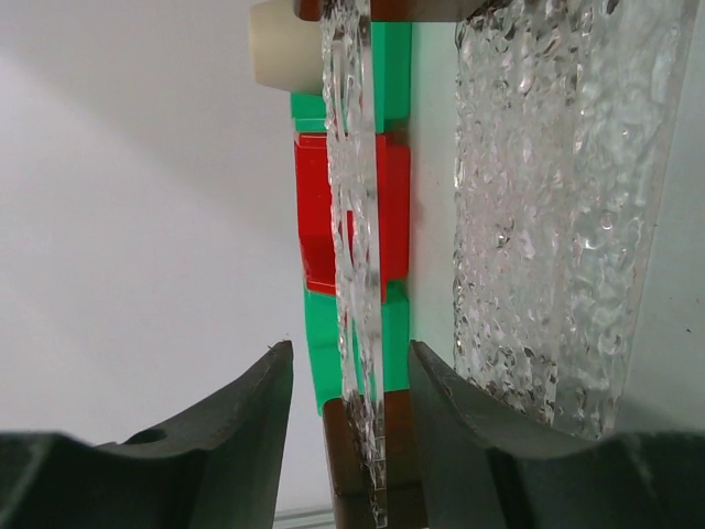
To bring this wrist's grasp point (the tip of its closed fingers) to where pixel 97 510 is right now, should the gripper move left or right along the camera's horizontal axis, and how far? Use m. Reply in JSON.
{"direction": "left", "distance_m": 0.027}

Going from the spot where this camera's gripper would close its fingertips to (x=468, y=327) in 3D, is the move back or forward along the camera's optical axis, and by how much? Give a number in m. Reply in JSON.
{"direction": "forward", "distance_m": 0.084}

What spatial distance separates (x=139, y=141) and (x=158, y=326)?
0.284 metres

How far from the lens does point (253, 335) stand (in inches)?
28.03

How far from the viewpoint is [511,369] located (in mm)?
188

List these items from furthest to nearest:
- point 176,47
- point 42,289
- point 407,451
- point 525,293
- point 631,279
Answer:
1. point 42,289
2. point 176,47
3. point 525,293
4. point 407,451
5. point 631,279

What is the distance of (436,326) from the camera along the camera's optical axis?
28.8 centimetres

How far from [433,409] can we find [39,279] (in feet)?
2.358

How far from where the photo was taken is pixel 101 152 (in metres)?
0.597

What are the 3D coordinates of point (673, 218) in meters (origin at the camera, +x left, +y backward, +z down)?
(-0.076, -0.102, -0.012)

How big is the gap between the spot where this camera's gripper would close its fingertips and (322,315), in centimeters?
34.4

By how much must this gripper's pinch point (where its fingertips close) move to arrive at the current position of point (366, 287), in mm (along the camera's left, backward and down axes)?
(-5, 32, -12)

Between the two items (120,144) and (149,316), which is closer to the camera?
(120,144)

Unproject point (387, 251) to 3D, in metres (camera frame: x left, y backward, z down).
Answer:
(-0.022, -0.312, -0.012)

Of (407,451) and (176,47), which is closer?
(407,451)

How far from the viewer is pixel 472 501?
2.95 inches

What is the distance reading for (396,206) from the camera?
306mm

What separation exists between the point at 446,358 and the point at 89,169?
657 mm

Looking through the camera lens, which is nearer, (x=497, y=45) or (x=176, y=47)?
(x=497, y=45)

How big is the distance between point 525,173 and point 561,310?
0.054 meters

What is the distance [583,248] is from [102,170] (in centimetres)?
65.0

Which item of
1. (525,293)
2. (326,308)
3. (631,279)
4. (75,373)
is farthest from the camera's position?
(75,373)

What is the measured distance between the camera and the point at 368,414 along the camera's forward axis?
13.0 centimetres

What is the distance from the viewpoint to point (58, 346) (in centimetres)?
66.7

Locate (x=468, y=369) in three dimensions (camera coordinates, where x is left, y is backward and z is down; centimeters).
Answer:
(-2.5, -9.6, 2.3)

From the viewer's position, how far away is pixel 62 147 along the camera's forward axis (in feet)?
1.928

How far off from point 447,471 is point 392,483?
1.85 inches
